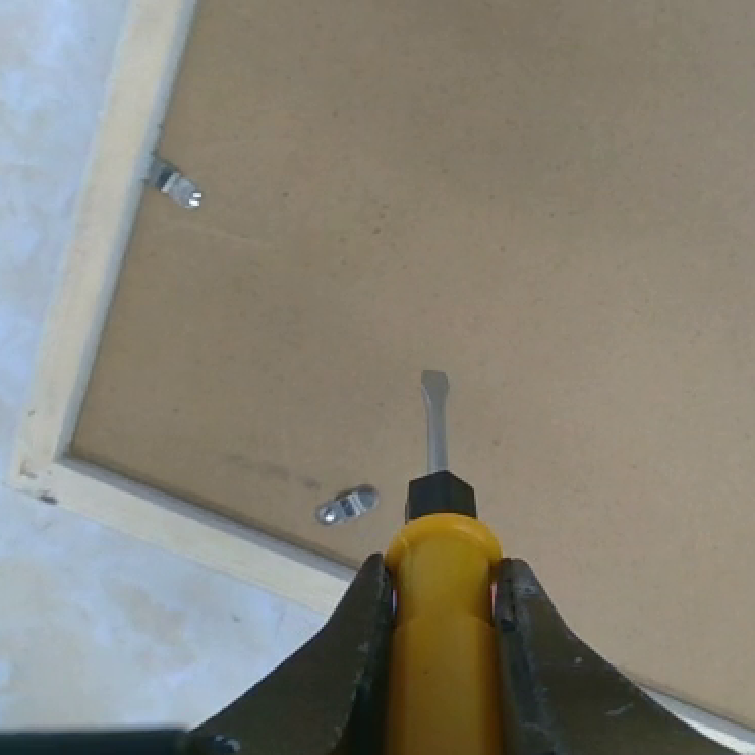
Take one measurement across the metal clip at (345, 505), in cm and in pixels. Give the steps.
True size ≈ 2.3 cm
Edge pixels: (316, 517), (376, 493)
Size in the image = sqrt((376 - 316)^2 + (517 - 493)^2) = 65 px
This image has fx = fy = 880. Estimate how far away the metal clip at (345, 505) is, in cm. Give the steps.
Distance = focal length * true size / size in the image = 880 * 2.3 / 65 = 31.1 cm
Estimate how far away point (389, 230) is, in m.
0.274
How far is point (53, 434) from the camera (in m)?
0.307
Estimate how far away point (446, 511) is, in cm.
14.7
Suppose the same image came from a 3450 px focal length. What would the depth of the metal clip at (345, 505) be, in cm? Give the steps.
Distance = focal length * true size / size in the image = 3450 * 2.3 / 65 = 122.1 cm
